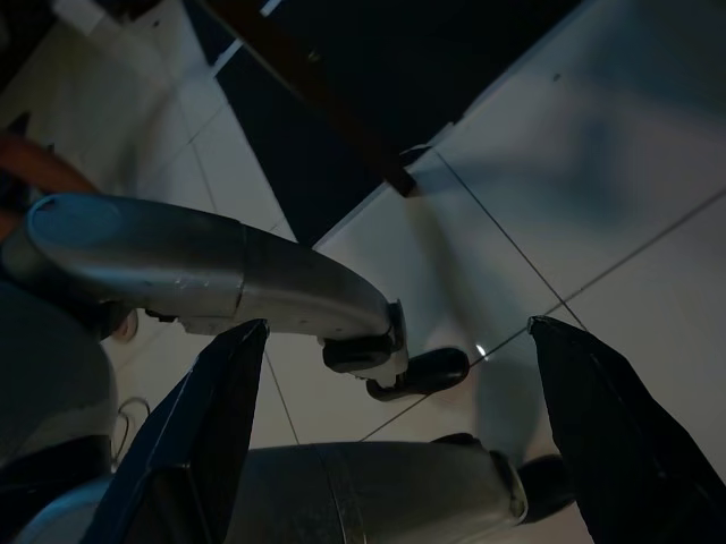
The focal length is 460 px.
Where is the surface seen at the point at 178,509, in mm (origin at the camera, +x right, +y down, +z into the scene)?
(-28, 37, 69)

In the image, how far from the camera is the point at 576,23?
0.91 m

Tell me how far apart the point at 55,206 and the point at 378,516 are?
0.971 feet

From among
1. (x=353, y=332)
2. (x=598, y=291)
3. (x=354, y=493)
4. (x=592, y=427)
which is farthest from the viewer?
(x=598, y=291)

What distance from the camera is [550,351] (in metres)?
0.10

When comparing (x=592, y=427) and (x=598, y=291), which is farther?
(x=598, y=291)

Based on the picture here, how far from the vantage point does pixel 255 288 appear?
377 millimetres

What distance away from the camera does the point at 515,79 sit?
0.93 m

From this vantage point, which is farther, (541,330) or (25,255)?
(25,255)

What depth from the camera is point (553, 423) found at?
10.1 centimetres

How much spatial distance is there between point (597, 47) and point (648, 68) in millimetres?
103

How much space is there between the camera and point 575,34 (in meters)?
0.91

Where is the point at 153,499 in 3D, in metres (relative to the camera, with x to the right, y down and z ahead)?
(-0.030, 0.034, 0.066)

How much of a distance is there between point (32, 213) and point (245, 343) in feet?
0.97

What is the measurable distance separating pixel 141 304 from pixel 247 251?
0.296 feet

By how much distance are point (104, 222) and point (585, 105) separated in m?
0.86

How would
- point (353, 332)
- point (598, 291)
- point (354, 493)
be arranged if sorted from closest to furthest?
point (354, 493) → point (353, 332) → point (598, 291)

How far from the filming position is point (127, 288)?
1.089 feet

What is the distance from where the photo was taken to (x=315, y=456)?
267 mm

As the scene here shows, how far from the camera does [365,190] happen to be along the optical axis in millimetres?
1030

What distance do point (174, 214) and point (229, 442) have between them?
30.8 centimetres

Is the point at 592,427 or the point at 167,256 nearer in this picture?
the point at 592,427

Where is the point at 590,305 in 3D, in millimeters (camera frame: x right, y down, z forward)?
(354, 64, 707)
